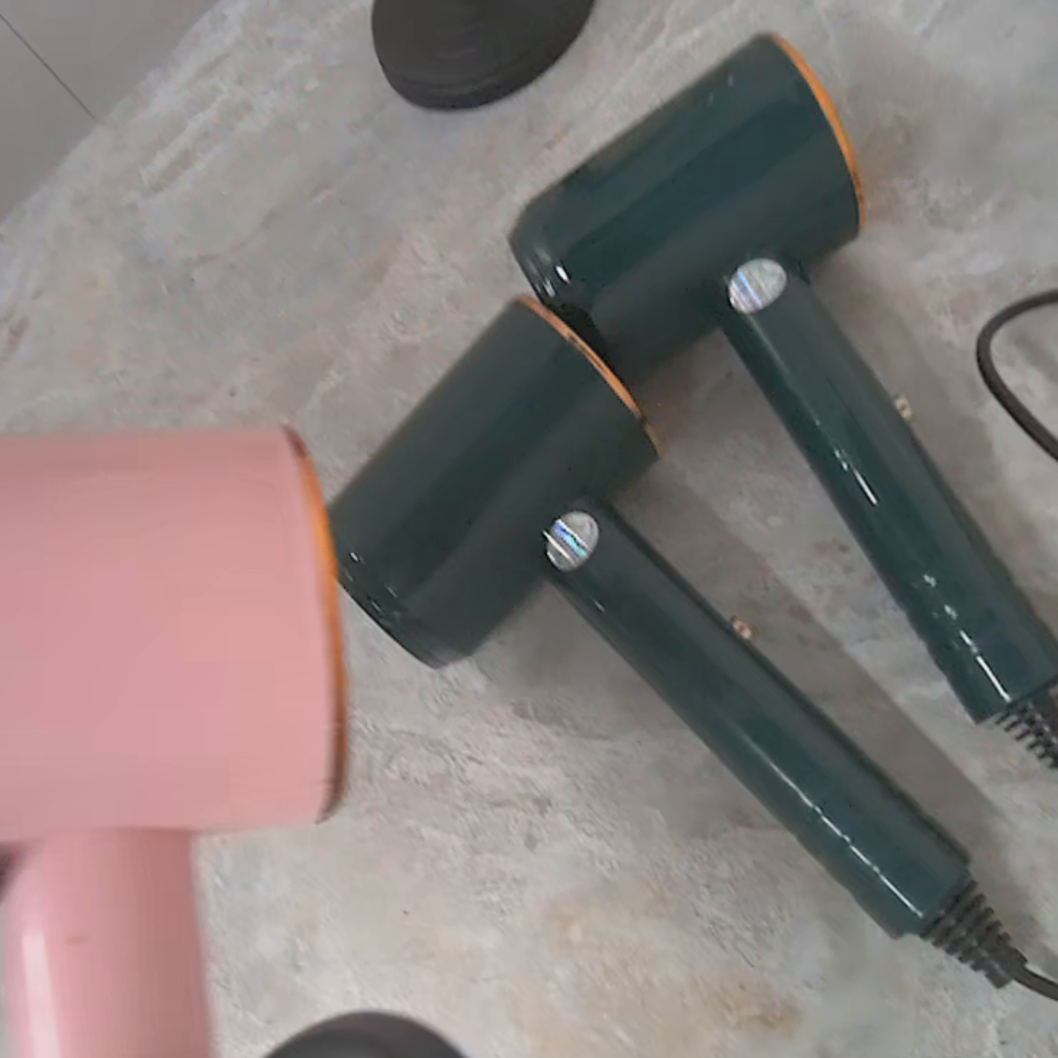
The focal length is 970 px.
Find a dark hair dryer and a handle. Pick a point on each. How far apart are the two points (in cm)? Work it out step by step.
Dark hair dryer: pixel (668, 243), depth ≈ 34.3 cm
Handle: pixel (765, 729), depth ≈ 30.5 cm
Difference across the image ≈ 15.8 cm
Depth difference = 34.3 - 30.5 = 3.8 cm
Total distance = √(difference across the image² + depth difference²) = √(15.8² + 3.8²) = 16.3 cm
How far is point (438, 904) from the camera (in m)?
0.361
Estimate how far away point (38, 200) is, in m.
0.562
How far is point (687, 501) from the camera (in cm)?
37.5
